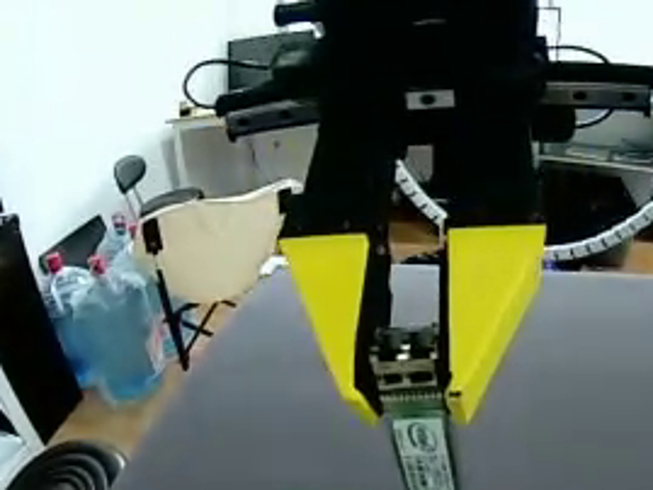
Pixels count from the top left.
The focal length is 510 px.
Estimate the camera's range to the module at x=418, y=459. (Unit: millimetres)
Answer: 108 millimetres.
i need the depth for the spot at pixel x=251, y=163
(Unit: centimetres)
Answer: Roughly 325.1 centimetres.
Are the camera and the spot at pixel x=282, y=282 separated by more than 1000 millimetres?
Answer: No.
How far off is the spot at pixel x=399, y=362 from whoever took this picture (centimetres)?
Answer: The camera is 9.6 centimetres from the spot at pixel x=399, y=362.
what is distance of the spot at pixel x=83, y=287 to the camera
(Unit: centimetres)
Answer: Roughly 166.5 centimetres from the viewpoint.
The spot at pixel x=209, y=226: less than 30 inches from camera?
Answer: No.
